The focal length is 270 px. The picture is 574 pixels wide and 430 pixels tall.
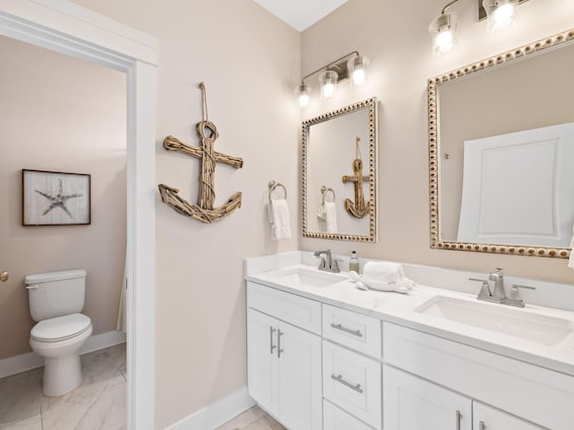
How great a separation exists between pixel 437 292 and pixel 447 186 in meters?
0.54

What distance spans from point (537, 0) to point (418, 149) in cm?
73

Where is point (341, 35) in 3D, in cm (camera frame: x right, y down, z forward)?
(37, -123, 189)

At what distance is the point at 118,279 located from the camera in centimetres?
264

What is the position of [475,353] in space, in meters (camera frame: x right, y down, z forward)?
(0.59, 0.44, 0.89)

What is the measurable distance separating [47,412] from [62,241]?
1.29 meters

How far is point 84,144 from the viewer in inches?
95.5

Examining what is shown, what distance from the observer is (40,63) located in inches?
87.2

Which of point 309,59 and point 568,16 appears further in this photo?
point 309,59

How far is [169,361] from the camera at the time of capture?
144 centimetres

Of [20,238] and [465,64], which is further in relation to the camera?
[20,238]

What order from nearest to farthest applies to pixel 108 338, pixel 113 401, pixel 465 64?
1. pixel 465 64
2. pixel 113 401
3. pixel 108 338

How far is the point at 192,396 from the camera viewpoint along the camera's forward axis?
152cm

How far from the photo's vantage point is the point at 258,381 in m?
1.67

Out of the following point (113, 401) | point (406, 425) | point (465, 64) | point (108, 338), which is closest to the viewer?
point (406, 425)

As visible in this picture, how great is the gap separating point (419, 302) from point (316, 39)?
1931 mm

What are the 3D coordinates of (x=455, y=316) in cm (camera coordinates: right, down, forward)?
(76, 46, 126)

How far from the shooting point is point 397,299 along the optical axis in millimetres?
1278

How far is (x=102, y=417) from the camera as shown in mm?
1674

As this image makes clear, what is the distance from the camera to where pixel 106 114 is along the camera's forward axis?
2560mm

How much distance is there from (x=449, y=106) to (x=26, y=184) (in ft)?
10.0

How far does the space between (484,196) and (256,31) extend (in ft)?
5.61
